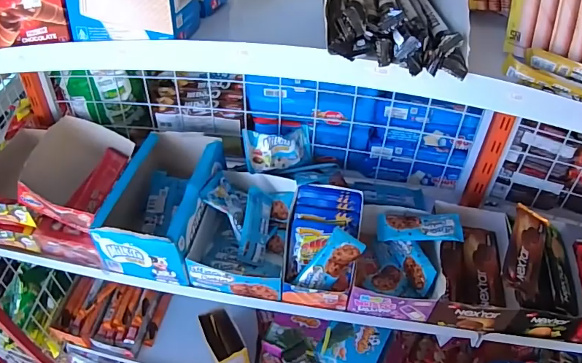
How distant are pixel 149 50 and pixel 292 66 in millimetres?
128

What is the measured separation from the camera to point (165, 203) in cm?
73.7

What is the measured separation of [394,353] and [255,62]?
0.724 m

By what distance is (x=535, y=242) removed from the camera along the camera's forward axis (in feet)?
2.035

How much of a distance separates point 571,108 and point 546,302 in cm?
35.8

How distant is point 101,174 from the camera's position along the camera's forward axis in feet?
2.277

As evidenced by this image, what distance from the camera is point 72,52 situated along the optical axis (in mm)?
392

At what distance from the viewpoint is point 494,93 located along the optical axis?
1.131ft

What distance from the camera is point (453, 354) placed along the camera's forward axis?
90.1 centimetres

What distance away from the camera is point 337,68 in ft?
1.201

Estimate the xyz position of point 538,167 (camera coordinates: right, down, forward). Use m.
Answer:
(0.456, -0.039, 0.740)

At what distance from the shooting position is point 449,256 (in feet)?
2.259

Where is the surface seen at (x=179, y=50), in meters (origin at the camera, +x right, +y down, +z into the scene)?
(-0.097, -0.117, 0.375)

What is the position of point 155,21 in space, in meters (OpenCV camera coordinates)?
(-0.115, -0.141, 0.358)

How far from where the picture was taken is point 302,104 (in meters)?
0.758
